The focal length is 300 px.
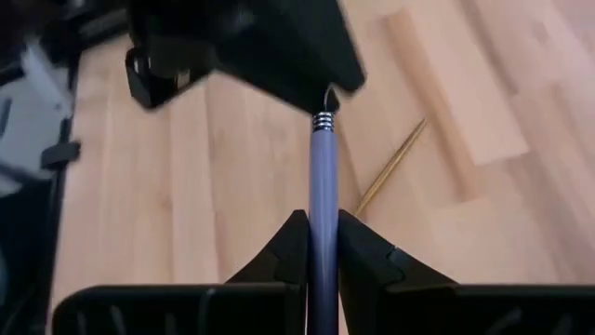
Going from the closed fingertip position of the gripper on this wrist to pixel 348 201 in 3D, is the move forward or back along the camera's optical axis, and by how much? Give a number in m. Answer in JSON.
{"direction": "forward", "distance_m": 0.146}

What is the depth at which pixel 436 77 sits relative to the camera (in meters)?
0.271

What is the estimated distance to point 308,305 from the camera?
79 mm

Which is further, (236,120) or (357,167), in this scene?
(236,120)

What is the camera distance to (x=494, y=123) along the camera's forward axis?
0.801 feet

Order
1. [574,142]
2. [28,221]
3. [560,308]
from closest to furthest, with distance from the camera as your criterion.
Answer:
[560,308]
[574,142]
[28,221]

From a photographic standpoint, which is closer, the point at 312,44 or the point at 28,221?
the point at 312,44

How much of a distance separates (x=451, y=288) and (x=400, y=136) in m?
0.236

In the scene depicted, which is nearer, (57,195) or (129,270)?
(129,270)

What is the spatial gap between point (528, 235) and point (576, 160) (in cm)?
6.8

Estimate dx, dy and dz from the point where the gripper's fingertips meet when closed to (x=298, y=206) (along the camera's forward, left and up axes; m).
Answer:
(0.157, 0.008, -0.014)

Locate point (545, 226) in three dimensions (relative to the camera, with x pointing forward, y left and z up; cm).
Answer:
(21.1, -17.6, -4.1)

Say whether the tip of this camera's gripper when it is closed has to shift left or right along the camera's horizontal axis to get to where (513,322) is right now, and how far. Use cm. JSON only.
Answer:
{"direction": "right", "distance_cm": 1.6}

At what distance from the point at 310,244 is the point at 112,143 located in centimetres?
35.5

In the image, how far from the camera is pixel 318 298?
7.8cm

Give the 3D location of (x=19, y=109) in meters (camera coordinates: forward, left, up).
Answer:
(0.423, 0.391, 0.084)

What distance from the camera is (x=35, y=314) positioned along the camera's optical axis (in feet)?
0.990

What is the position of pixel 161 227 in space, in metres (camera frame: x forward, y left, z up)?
(0.298, 0.133, -0.058)

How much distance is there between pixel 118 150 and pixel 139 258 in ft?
0.441

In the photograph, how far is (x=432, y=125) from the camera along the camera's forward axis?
258 mm

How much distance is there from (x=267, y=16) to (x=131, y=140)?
1.019 feet

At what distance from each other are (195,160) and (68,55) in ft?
0.941

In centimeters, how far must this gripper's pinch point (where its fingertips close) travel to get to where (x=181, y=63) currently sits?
8.9

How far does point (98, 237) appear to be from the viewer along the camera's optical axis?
315 millimetres

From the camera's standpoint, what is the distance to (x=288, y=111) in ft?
0.992

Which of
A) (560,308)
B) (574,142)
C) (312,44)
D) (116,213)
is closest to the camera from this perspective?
(560,308)

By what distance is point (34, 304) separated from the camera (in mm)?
305
